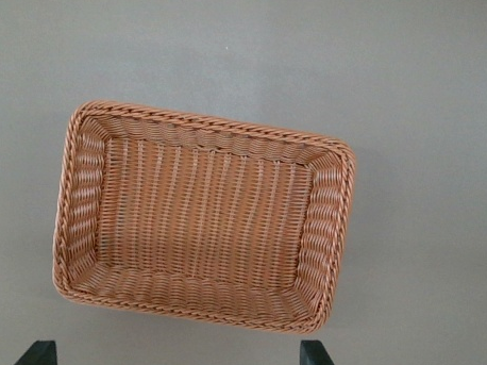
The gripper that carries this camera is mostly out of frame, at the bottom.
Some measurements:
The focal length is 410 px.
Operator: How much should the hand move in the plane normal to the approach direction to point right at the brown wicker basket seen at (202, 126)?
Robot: Right by 0.006 m, up by 0.113 m.
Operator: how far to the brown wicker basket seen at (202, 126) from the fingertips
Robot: About 0.349 m.
